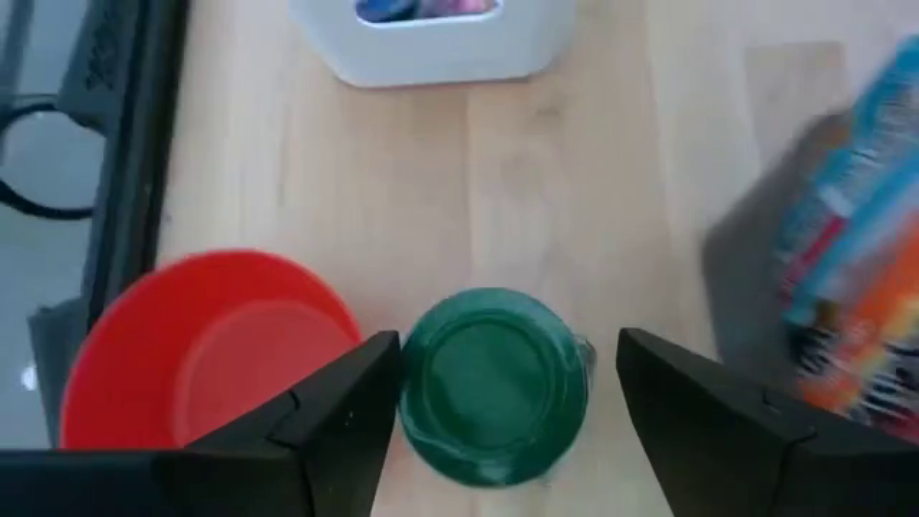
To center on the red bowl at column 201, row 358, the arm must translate left.
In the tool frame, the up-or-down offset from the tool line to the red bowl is 2.0 in down.
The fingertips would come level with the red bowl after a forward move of 3.0 in.
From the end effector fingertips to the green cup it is 0.5 in.
